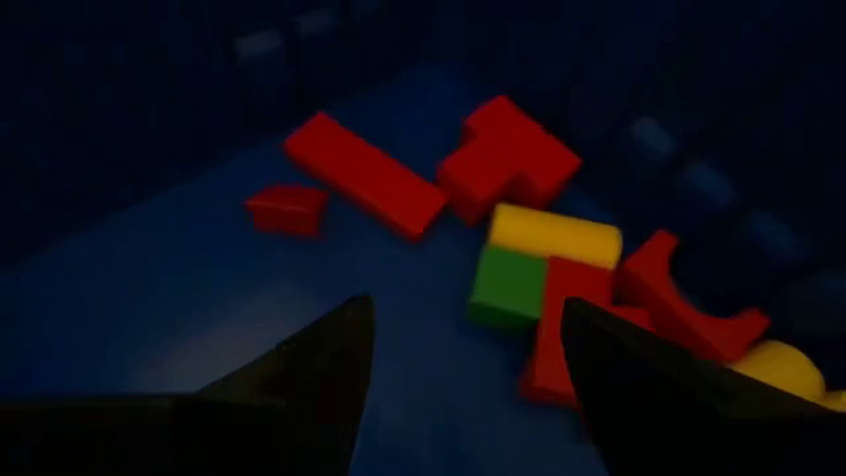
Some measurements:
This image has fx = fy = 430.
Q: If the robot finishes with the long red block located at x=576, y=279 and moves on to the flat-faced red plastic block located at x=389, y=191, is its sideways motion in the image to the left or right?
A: left
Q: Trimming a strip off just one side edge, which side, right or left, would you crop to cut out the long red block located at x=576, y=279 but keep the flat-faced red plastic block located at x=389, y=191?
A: right
